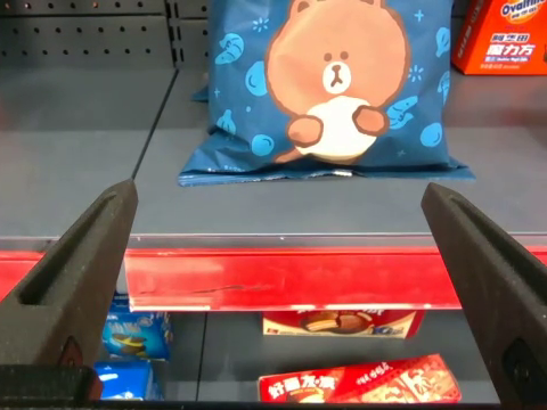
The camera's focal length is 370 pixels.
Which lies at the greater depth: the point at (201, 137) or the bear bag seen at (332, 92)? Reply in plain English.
Between the point at (201, 137) and the bear bag seen at (332, 92), the object deeper in the scene is the point at (201, 137).

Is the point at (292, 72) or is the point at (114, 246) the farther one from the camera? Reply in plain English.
Given the point at (292, 72) and the point at (114, 246), the farther one from the lens is the point at (292, 72).

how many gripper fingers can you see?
There are two gripper fingers in view.

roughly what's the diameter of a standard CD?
About 12 cm

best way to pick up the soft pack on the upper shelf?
Grip it gently around the middle

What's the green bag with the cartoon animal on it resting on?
The bag with the cartoon animal is blue, not green, and it's resting on a grey shelf.

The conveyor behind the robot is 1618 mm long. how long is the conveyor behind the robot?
1618 mm

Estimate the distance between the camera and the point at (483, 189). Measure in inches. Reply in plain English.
The point at (483, 189) is at a depth of 10.6 in.

